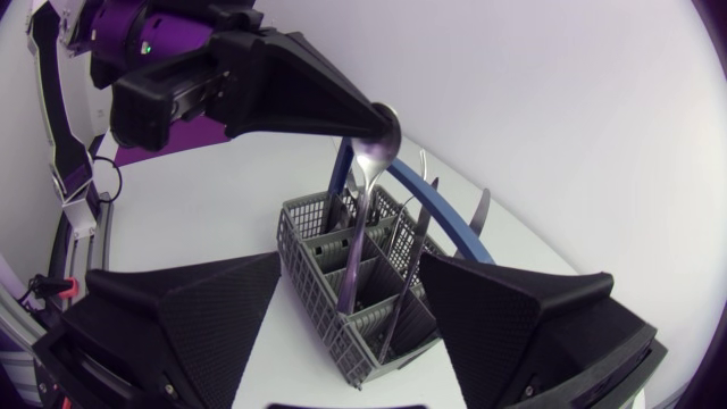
Query: How far away from the viewer does the grey basket @ [342, 335] sit, in inches? Just the number.
Result: 8.3
Query: The spoon @ [377, 142] is how far from the camera, in inches? Just the number.
Result: 5.4
Query: Of the two, the point at [340, 188] and the point at [456, 127], which is closest to the camera?
Result: point at [340, 188]
Query: Quick one: depth of the point at [429, 43], in inches? Just the number.
Result: 28.0
Query: Checking: how far is the point at [284, 89] from my camera right now, in inches? Just the number.
Result: 4.4
Query: Quick check: how far is the grey basket @ [342, 335] from the spoon @ [377, 142], in inches? Just the number.
Result: 6.9
Query: How far does the camera sit from the point at [451, 166], in inches? Just the number.
Result: 30.6
Query: Which one is closer to the lens, the point at [512, 325] or the point at [219, 203], in this image?
Result: point at [512, 325]
